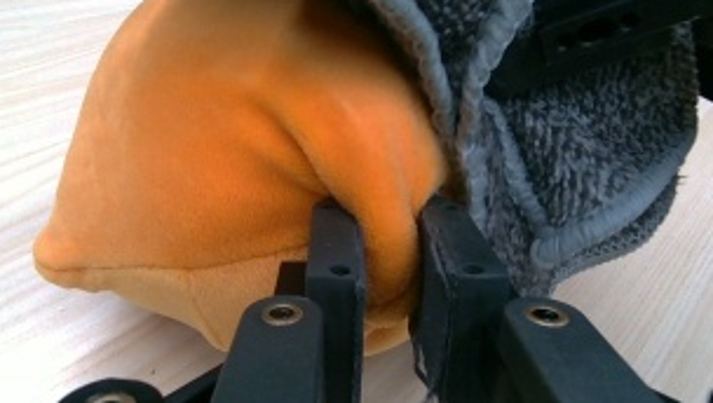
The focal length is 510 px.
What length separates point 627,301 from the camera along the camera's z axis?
224mm

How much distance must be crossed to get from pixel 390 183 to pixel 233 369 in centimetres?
4.2

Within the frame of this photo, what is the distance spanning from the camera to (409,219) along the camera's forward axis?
93 millimetres

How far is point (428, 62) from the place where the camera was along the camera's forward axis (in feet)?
0.326

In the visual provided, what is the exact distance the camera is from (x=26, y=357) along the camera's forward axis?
0.155 m

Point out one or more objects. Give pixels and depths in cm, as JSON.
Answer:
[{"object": "soft orange plush cushion", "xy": [231, 151], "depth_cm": 9.3}]

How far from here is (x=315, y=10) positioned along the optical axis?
9.2 cm

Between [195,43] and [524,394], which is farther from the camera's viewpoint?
[195,43]

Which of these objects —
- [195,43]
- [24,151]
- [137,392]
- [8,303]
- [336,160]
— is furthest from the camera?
[24,151]

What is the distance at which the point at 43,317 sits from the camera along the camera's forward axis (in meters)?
0.166

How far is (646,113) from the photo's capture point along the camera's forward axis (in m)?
0.105

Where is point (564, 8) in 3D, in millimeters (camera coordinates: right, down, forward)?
(38, -35, 94)

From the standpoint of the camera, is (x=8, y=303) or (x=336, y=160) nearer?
(x=336, y=160)

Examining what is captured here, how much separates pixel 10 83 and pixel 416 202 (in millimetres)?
246

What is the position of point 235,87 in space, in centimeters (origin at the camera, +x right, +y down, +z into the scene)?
(-2.5, -2.3, 10.5)

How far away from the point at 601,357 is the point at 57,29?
0.329 m

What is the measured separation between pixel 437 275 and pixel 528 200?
0.041m

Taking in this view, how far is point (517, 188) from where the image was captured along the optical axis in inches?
4.41
